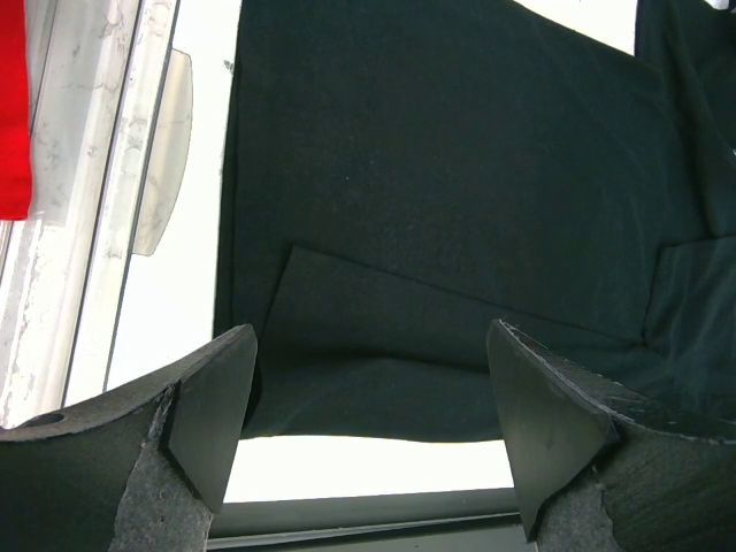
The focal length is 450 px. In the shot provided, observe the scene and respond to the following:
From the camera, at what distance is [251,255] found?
0.299m

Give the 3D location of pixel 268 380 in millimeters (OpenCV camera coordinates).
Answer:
(-72, 69, 305)

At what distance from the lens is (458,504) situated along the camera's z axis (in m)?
0.399

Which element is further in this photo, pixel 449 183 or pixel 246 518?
pixel 449 183

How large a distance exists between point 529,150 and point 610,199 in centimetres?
12.6

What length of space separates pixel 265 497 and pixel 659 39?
0.602m

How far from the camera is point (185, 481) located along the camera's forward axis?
0.309ft

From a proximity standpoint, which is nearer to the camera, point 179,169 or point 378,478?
point 179,169

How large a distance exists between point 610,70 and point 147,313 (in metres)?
0.487

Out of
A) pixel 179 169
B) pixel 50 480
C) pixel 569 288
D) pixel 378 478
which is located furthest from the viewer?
pixel 569 288

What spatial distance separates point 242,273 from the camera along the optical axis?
0.976 feet

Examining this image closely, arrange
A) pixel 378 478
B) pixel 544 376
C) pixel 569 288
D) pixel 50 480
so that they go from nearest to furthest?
pixel 50 480 < pixel 544 376 < pixel 378 478 < pixel 569 288

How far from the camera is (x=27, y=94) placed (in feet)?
0.768

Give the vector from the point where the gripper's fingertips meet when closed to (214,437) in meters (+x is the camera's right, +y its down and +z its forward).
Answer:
(-0.038, 0.021, -0.039)

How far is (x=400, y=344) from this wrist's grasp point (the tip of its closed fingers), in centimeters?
21.3

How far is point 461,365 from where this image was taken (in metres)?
0.387

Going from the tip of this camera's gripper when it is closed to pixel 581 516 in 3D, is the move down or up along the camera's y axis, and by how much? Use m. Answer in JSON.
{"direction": "down", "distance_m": 0.025}

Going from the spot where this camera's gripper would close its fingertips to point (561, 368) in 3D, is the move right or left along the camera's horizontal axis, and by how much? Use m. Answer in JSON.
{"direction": "right", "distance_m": 0.044}

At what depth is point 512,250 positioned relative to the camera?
411 mm

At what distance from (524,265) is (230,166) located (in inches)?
10.75

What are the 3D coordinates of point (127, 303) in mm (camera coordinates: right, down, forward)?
(-147, 15, 266)

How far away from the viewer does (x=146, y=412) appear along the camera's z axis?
7.9 cm

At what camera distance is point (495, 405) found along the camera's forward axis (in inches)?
15.90

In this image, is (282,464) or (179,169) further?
(282,464)

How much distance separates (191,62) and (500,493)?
43.5 centimetres

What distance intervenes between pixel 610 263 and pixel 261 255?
1.219 ft

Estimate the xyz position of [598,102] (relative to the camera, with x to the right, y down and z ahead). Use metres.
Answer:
(0.229, -0.179, 0.456)
